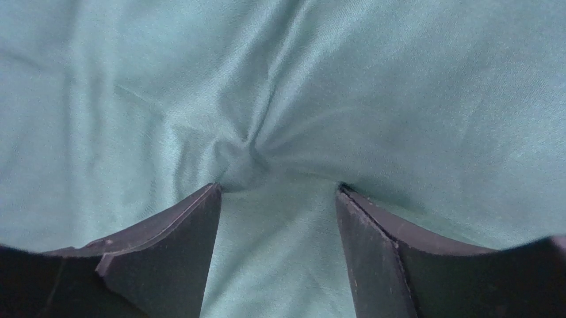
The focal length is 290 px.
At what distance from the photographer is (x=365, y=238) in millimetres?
100

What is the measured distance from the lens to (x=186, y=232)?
9.8cm

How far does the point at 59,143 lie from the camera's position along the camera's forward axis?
18.4 cm

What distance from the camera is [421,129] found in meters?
0.138

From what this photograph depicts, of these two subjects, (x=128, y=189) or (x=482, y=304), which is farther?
(x=128, y=189)

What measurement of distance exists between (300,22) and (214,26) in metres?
0.045

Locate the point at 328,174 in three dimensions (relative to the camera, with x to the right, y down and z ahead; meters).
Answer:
(0.026, 0.009, 0.152)

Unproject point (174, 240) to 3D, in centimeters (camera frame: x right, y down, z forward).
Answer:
(-3.2, 2.5, 8.6)

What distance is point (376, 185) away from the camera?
0.485ft

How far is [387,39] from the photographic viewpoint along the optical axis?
0.437 feet

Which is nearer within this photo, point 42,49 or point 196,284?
point 196,284

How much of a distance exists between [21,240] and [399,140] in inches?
10.57

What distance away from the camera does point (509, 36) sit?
0.123m

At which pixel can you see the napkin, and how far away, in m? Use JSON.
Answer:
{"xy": [412, 92], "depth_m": 0.136}

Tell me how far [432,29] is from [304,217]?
11.2 centimetres

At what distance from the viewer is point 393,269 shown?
7.5cm

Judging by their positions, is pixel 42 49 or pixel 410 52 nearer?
pixel 410 52

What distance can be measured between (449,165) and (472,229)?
0.035 m
